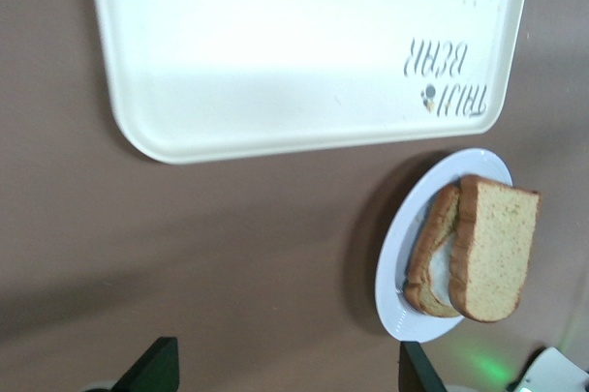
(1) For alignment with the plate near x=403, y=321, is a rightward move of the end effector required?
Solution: yes
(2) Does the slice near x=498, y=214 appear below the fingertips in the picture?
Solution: No.
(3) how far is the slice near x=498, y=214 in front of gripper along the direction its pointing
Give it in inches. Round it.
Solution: Around 8 in to go.
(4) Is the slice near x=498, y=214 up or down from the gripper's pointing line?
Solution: Go up.
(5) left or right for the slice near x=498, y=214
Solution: Right.
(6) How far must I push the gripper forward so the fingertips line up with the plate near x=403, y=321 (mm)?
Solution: 225 mm or so.
